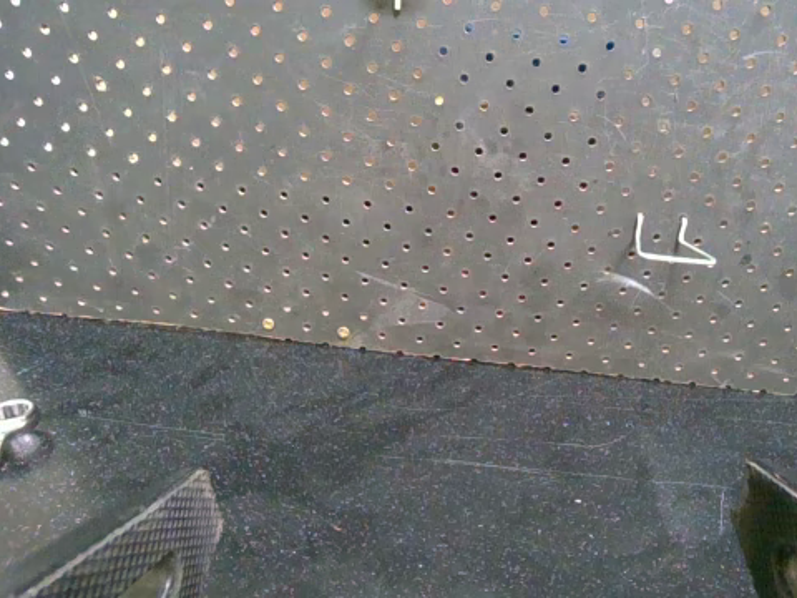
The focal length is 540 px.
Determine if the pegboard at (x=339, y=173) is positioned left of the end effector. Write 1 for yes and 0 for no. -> 1
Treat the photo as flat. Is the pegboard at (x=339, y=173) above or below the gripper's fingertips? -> above
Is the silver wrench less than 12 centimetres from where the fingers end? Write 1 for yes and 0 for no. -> 0
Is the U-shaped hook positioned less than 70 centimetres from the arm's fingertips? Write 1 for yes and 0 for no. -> 1
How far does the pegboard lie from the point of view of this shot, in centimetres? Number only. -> 32.7
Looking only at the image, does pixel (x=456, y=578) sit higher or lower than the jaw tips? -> lower
